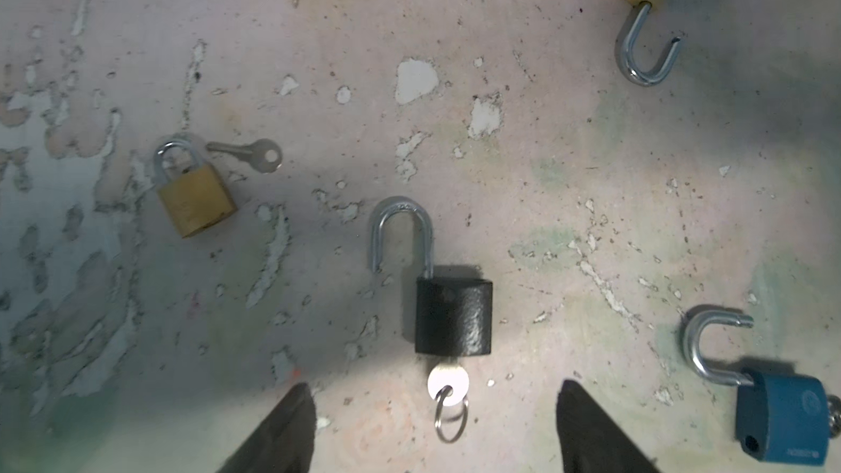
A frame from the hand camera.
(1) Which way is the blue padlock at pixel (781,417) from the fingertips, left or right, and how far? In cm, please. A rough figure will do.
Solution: 16 cm right
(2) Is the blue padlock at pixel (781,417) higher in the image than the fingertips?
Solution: no
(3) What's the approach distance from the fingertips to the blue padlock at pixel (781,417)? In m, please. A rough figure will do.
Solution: 0.04 m
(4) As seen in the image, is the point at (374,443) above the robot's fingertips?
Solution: no
